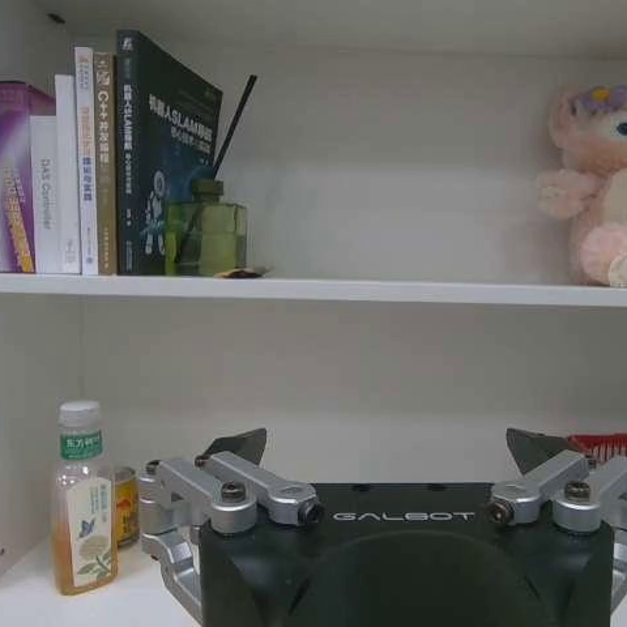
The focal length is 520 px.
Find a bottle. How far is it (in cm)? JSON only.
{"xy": [85, 555], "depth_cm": 55.3}
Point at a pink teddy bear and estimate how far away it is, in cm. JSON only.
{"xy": [625, 150], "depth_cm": 64.4}
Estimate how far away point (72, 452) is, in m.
0.548
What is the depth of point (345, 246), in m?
0.749
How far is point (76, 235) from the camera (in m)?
0.555
